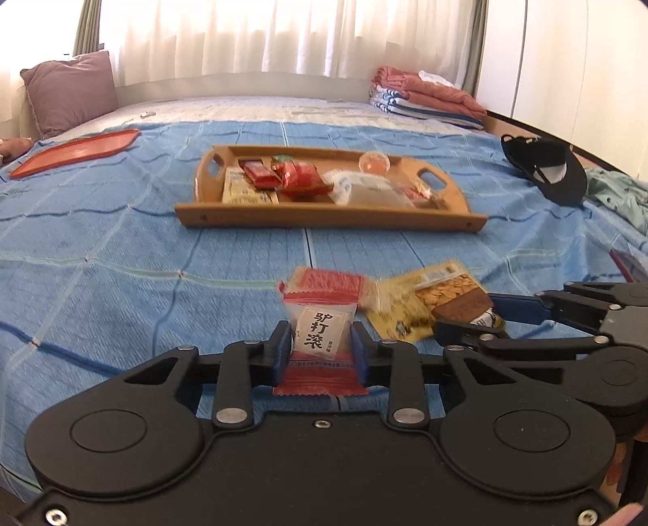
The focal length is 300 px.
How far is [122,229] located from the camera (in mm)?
270

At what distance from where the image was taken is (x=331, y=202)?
0.359 metres

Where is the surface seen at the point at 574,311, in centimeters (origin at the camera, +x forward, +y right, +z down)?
(14.5, 16.5, 3.7)

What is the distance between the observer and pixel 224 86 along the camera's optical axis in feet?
4.680

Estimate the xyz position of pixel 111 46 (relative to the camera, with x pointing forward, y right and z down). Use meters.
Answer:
(1.091, -1.221, -1.202)

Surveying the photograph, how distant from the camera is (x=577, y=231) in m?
0.361

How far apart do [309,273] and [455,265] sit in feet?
0.480

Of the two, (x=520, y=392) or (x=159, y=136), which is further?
(x=159, y=136)

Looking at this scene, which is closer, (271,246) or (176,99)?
(271,246)

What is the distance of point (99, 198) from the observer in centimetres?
33.0

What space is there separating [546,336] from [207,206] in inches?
13.46

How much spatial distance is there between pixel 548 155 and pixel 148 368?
94.0 centimetres

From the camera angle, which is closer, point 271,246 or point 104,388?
point 104,388

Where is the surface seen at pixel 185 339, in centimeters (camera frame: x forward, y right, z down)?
(17.4, -8.8, 5.4)

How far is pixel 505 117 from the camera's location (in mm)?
1226

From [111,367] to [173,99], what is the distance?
5.490 feet

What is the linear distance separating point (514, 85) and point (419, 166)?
1.192 meters

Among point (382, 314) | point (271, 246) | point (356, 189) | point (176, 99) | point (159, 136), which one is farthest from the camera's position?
point (176, 99)

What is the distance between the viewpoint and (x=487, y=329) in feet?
0.489

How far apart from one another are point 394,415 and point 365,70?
1833mm

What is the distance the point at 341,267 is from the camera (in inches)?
10.48

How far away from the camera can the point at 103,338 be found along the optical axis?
6.23 inches

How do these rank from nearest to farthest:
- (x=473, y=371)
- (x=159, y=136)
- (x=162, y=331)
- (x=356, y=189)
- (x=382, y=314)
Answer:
(x=473, y=371) < (x=162, y=331) < (x=382, y=314) < (x=356, y=189) < (x=159, y=136)
